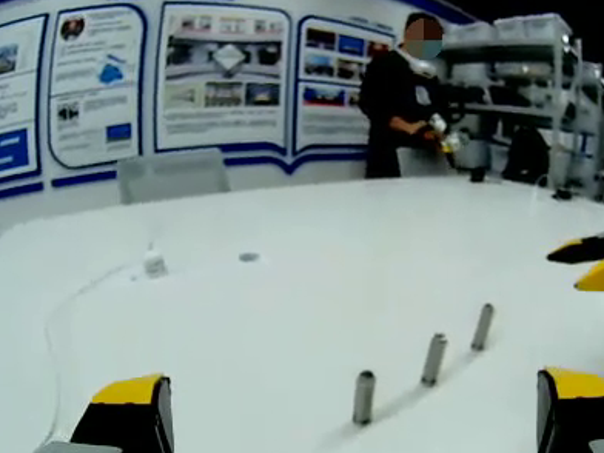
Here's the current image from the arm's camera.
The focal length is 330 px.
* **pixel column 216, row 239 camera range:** 2.2 feet.
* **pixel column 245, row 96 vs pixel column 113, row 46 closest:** Pixel column 113, row 46.
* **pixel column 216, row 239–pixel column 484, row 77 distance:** 11.6 feet.
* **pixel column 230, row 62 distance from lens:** 6.6 feet.
